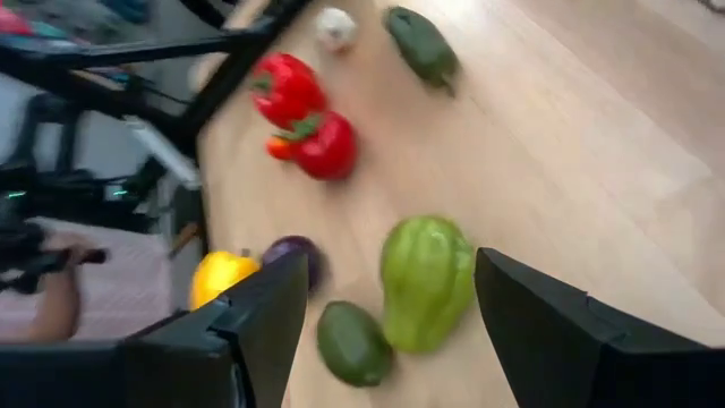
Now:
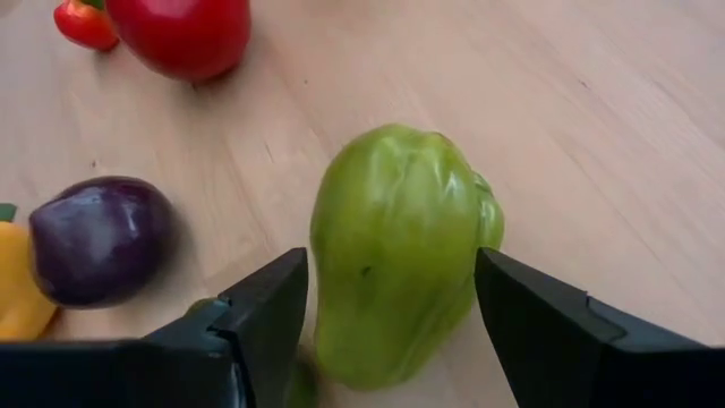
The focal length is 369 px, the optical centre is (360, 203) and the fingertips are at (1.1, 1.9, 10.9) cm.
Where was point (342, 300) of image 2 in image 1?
[392, 305]
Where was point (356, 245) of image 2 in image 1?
[395, 275]
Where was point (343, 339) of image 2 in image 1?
[394, 322]
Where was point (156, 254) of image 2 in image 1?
[314, 277]
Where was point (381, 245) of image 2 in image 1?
[406, 275]
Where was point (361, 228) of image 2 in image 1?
[398, 268]
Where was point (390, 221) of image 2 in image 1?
[409, 263]
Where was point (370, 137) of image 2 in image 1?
[402, 220]
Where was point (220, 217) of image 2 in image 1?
[344, 257]
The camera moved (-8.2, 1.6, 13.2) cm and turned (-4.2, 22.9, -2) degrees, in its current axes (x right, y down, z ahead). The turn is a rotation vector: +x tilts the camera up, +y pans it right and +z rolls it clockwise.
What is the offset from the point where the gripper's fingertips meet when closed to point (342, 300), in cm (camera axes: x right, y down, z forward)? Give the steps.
Match in image 1: (392, 305)
Lens distortion: small
With the camera's turn undone = (392, 305) rotated by (4.2, -22.9, 2) degrees = (238, 279)
Parallax in x = 238 - 342 = -104 px
Pixels from centre = 238 - 360 = -122 px
Depth = (focal length * move right - pixels from centre * move ahead) / parallax = (369 * (-8.2) - (-122) * 13.2) / (-104) = (-3025.8 - (-1610.4)) / (-104) = -1415.4 / (-104) = 13.6 cm
Right of the camera = (x - centre x) * depth / focal length = (342 - 360) * 13.6 / 369 = -0.7 cm
Down from the camera = (y - centre y) * depth / focal length = (300 - 203) * 13.6 / 369 = 3.6 cm
Offset = (right, down, depth) - fingertips = (-0.7, 3.6, 13.6) - (1.1, 1.9, 10.9) = (-1.8, 1.7, 2.7) cm
Between the fingers? no
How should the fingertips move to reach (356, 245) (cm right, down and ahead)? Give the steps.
Match in image 1: (395, 275)
Lens distortion: small
With the camera's turn undone = (395, 275) rotated by (4.2, -22.9, 2) degrees = (242, 248)
Parallax in x = 242 - 356 = -114 px
Pixels from centre = 242 - 360 = -118 px
Depth = (focal length * move right - pixels from centre * move ahead) / parallax = (369 * (-8.2) - (-118) * 13.2) / (-114) = (-3025.8 - (-1557.6)) / (-114) = -1468.2 / (-114) = 12.9 cm
Right of the camera = (x - centre x) * depth / focal length = (356 - 360) * 12.9 / 369 = -0.1 cm
Down from the camera = (y - centre y) * depth / focal length = (245 - 203) * 12.9 / 369 = 1.5 cm
Offset = (right, down, depth) - fingertips = (-0.1, 1.5, 12.9) - (1.1, 1.9, 10.9) = (-1.2, -0.4, 2.0) cm
Between the fingers? no
